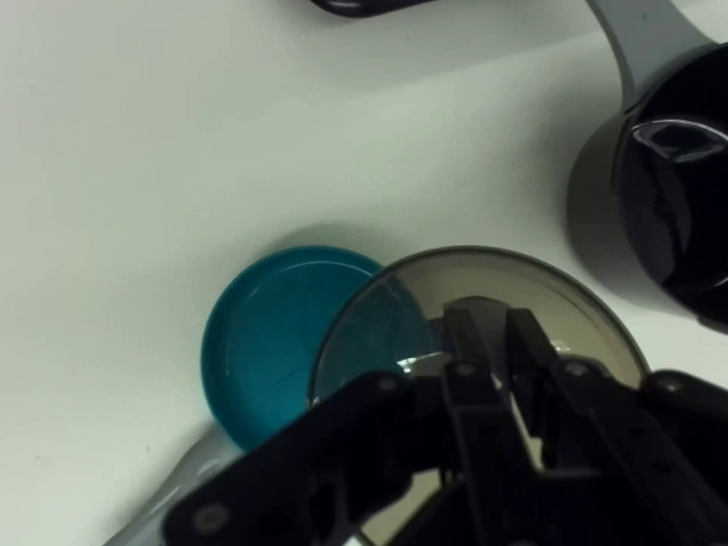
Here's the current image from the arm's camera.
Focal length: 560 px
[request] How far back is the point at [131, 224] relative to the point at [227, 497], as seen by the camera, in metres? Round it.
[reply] 0.21
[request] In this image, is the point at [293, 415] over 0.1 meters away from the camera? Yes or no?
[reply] Yes.
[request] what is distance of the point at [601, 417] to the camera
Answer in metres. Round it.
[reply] 0.10
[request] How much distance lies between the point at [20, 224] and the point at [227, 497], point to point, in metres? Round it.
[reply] 0.27
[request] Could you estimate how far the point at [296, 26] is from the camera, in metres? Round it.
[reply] 0.29
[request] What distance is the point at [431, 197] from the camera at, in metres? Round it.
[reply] 0.29
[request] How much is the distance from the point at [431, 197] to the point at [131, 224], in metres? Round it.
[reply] 0.16
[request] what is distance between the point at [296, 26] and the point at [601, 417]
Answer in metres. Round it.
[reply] 0.26
